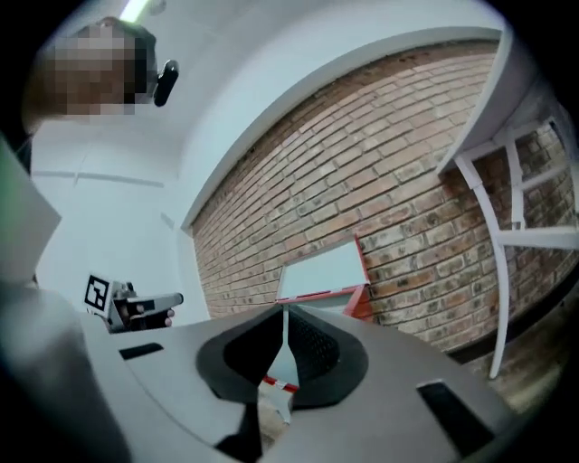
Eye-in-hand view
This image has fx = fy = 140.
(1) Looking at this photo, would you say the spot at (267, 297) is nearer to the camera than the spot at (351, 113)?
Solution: No.
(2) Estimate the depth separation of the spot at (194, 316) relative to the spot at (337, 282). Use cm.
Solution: 71.5
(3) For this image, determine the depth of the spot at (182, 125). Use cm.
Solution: 152.6
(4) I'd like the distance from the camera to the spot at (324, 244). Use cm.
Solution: 54.4
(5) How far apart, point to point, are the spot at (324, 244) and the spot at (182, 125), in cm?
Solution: 278.8
